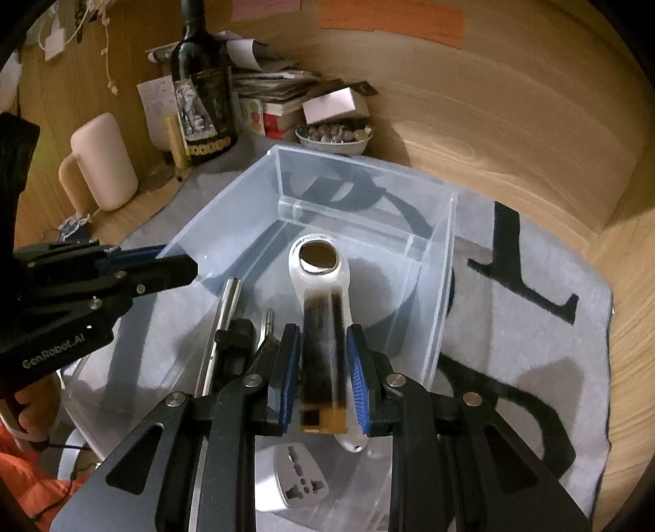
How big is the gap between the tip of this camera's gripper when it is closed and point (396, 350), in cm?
7.3

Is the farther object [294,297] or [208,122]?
[208,122]

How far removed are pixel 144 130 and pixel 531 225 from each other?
0.638 m

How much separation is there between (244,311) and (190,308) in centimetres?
4.9

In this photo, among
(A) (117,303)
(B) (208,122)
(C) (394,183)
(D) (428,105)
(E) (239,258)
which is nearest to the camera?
(A) (117,303)

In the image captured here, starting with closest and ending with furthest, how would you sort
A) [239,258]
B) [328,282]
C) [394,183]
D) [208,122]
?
[328,282] < [394,183] < [239,258] < [208,122]

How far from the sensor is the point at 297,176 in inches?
8.76

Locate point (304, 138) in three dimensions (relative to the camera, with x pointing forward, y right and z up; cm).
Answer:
(30.3, -2.3, 17.6)

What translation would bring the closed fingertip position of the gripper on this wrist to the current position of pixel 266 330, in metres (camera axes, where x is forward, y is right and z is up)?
(0.047, -0.041, -0.006)

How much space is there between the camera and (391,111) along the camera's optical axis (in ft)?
1.016

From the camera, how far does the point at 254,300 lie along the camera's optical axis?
19.7 cm

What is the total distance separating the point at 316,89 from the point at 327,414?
33.6 centimetres

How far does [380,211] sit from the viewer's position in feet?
0.712

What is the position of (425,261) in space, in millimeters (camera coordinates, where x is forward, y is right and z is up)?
(218, 94, 9)

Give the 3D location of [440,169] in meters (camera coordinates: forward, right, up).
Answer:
(0.336, 0.182, 0.157)

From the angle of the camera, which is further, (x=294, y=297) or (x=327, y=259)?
(x=294, y=297)

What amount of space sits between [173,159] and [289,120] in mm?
245

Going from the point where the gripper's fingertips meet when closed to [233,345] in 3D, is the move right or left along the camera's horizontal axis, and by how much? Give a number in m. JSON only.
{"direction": "left", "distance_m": 0.058}

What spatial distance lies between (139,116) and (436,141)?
1.622 ft

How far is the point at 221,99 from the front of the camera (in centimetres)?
24.0

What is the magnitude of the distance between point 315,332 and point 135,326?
170 mm

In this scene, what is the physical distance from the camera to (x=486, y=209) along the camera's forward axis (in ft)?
0.902

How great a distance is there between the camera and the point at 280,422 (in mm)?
67

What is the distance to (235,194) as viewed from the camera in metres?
0.178

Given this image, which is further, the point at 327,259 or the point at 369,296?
the point at 369,296

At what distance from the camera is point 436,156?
325mm

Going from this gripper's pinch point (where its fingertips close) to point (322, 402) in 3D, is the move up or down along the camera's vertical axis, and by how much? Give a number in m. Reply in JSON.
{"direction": "down", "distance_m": 0.022}
